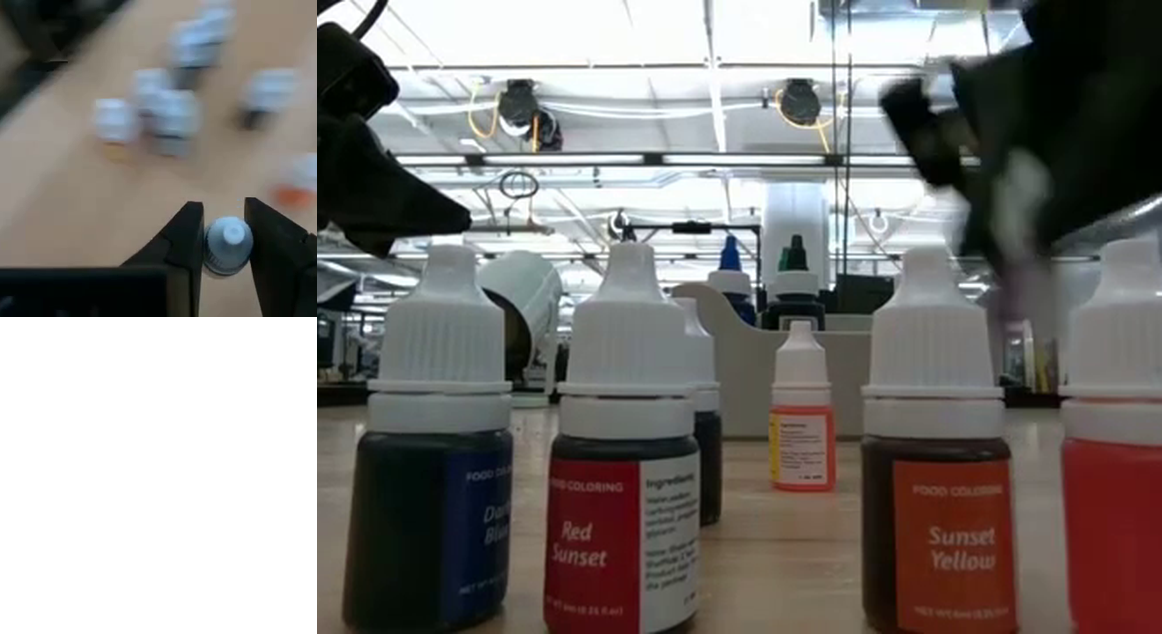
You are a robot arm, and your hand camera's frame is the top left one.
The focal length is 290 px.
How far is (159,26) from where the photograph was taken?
0.223 meters

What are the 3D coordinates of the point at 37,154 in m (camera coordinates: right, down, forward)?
(-0.071, -0.002, 0.181)

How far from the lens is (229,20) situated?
225 millimetres

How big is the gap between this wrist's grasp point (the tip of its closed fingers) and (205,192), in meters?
0.063

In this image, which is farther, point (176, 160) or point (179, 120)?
point (176, 160)

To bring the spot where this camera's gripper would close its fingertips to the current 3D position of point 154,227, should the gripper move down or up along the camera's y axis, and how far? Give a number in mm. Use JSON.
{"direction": "down", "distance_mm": 20}

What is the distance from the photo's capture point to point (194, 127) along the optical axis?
187 mm

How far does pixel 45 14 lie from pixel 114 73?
5.2 centimetres

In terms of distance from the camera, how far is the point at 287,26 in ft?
0.733

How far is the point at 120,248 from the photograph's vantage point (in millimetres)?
158

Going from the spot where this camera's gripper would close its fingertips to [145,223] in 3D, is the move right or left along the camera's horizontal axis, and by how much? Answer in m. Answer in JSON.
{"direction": "left", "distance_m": 0.032}

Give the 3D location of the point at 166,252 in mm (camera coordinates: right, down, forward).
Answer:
(2, 21, 65)

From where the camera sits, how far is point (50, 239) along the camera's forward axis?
0.161 meters

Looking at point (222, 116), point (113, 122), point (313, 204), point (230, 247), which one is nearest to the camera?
point (230, 247)

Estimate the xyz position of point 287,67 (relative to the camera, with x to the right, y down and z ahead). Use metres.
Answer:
(0.098, -0.069, 0.206)

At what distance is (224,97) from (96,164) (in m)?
0.096

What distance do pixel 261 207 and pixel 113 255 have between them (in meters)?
0.094

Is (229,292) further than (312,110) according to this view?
No

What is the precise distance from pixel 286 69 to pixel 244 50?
35mm

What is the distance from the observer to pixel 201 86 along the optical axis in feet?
0.656

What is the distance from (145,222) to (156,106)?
2.54 inches

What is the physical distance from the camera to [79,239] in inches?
6.33

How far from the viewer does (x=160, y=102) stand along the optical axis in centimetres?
14.3

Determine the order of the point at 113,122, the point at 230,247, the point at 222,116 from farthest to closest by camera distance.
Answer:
the point at 222,116, the point at 113,122, the point at 230,247

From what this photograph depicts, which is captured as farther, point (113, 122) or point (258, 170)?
point (258, 170)

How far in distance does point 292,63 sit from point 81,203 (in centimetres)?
17.9

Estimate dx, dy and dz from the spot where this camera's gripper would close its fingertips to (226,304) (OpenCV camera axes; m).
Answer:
(0.011, 0.057, 0.038)
